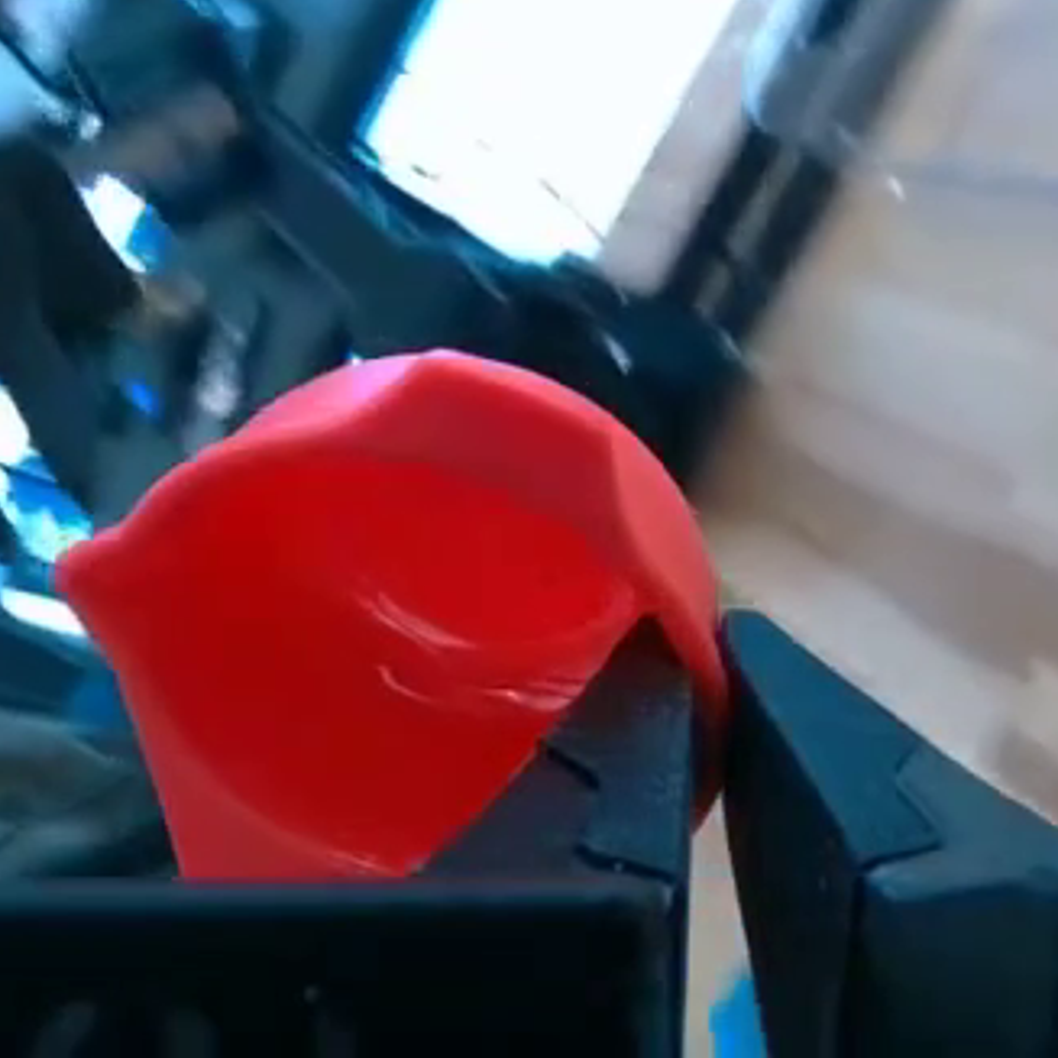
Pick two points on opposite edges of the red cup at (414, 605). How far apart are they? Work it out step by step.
Physical size ≈ 6.6 cm
Edge pixels: (133, 722), (680, 495)
Size in pixels = √((680 - 133)² + (722 - 495)²) = 592 px
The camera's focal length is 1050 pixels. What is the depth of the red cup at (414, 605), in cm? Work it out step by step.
Depth = focal length · physical size / size in pixels = 1050 · 6.6 / 592 = 11.7 cm
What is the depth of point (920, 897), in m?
0.055
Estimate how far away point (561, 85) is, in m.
0.753
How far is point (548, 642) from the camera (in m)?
0.124
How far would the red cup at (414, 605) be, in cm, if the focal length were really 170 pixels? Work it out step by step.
Depth = focal length · physical size / size in pixels = 170 · 6.6 / 592 = 1.9 cm
